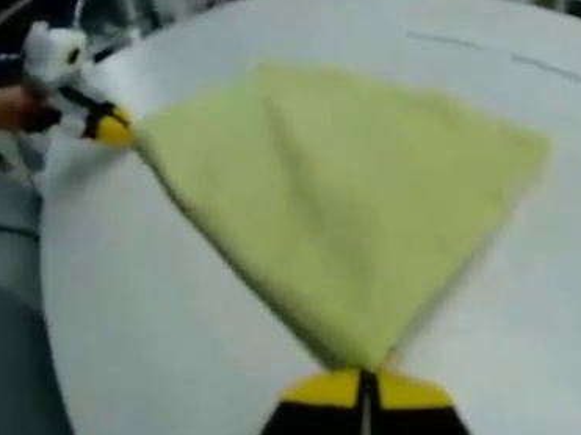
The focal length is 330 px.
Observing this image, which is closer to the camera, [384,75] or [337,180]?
[337,180]

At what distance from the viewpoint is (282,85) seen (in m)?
0.333

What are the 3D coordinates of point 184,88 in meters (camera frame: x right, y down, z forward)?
(-0.166, -0.188, 0.449)

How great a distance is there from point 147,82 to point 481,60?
57.8 centimetres

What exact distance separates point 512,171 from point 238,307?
0.178 meters

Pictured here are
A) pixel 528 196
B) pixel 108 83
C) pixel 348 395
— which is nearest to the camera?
pixel 348 395

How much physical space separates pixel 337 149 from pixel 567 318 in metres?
0.177

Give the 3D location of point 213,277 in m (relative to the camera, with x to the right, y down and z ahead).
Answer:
(-0.043, 0.033, 0.177)

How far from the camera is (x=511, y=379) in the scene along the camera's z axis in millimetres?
95

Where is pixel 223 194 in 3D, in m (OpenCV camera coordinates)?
(-0.047, -0.015, 0.224)

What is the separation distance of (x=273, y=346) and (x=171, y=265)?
0.090 m

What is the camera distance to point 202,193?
0.232 meters

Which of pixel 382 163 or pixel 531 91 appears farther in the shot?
pixel 531 91

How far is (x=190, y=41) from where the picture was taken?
783 millimetres

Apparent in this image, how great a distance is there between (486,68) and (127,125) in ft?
1.397

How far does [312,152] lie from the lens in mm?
228

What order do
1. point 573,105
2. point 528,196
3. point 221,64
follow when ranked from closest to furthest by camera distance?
point 528,196, point 573,105, point 221,64

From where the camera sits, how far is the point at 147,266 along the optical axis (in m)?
0.200

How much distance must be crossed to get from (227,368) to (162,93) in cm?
45.9

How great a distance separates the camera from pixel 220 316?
6.24 inches

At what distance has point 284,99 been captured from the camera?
0.997 ft

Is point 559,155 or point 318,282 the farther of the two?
point 559,155

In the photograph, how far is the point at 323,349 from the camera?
0.129m
